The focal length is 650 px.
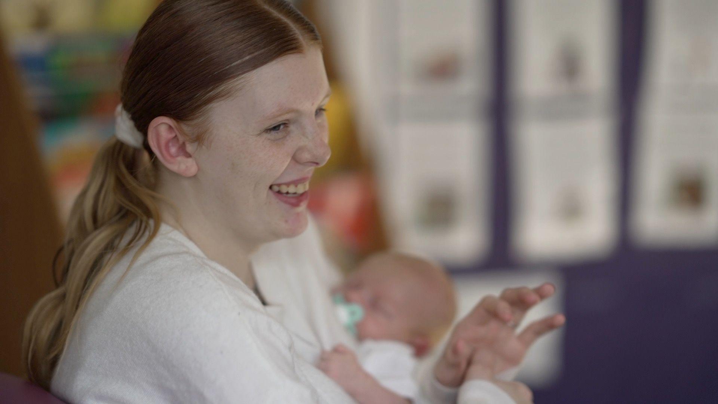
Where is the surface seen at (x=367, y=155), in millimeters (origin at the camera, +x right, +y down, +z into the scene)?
(28, -148, 2059)

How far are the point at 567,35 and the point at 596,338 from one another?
1316 mm

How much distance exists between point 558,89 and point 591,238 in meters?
0.65

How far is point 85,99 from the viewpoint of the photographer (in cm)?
175

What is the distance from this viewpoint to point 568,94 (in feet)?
8.80

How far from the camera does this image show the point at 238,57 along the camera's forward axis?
832 mm

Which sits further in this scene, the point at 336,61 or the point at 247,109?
the point at 336,61

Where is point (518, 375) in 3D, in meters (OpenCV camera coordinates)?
(0.70, 0.76, 2.87)

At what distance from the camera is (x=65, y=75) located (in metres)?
1.73

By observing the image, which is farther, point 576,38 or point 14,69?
point 576,38

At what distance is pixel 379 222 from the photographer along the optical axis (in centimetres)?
208

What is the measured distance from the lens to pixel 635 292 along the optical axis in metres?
2.89

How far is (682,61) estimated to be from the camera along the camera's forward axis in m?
2.75

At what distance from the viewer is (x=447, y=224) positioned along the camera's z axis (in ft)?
8.82

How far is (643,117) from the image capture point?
9.00 ft

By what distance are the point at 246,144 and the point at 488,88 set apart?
1.91m

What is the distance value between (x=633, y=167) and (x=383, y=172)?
3.59ft

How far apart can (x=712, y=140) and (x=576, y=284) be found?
0.87m

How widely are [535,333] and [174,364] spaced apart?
675mm

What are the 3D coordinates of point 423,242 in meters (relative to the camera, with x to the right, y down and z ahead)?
(0.26, 0.17, 2.68)

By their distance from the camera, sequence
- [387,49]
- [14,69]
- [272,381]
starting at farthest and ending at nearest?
[387,49]
[14,69]
[272,381]

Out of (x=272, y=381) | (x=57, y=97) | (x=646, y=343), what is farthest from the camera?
(x=646, y=343)
